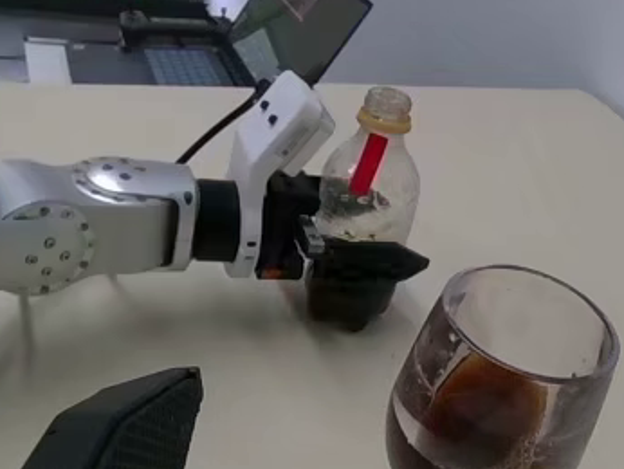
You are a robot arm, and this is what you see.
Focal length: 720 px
Question: If you slide a sheet of paper down over the printed photo from its top edge, which of the bottle located at <370, 181> or the laptop gets hidden first?
Answer: the laptop

Question: If the screen darkens row by row starting at the bottom, which of the laptop or the bottle located at <370, 181> goes dark first?
Answer: the bottle

